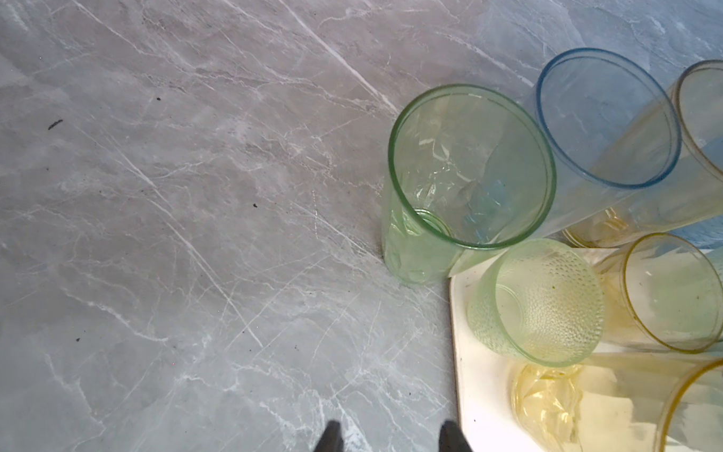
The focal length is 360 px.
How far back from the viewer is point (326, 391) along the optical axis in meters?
0.261

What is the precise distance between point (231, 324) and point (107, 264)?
0.102 m

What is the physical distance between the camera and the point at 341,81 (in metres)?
0.351

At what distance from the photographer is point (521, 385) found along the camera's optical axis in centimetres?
25.7

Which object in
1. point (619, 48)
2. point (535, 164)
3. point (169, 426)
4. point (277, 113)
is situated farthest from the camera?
point (619, 48)

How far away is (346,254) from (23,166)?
0.259 metres

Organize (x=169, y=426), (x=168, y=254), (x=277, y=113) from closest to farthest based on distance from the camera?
(x=169, y=426) < (x=168, y=254) < (x=277, y=113)

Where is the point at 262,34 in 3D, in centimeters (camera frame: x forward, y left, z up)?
(36.4, 9.4, 17.3)

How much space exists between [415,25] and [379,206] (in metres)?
0.197

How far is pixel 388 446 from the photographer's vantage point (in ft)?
0.823

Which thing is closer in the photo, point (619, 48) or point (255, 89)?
point (255, 89)

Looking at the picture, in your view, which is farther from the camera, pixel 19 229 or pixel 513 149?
pixel 19 229

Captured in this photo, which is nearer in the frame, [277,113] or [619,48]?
[277,113]

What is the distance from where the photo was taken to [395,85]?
1.160 feet

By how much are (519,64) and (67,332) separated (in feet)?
1.482

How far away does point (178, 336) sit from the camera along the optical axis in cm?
27.0

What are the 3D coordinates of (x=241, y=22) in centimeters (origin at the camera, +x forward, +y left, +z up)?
(36.7, 11.4, 18.4)

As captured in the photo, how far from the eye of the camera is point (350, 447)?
9.85 inches

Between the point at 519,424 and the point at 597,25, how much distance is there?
417mm

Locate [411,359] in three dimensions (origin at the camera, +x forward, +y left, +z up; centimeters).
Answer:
(27.1, -3.9, -9.7)

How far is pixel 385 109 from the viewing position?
0.344m

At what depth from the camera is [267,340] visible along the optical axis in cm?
27.1

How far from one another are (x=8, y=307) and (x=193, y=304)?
12.1 centimetres
